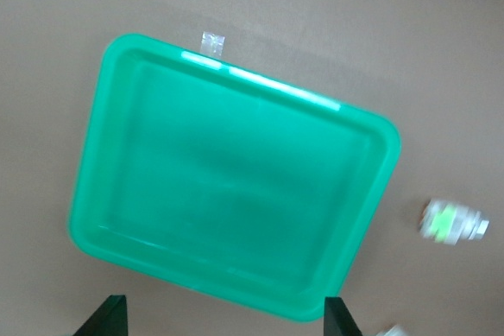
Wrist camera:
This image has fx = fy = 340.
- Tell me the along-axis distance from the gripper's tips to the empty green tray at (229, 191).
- 9.9 inches
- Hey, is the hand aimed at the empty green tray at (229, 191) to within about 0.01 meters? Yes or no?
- no
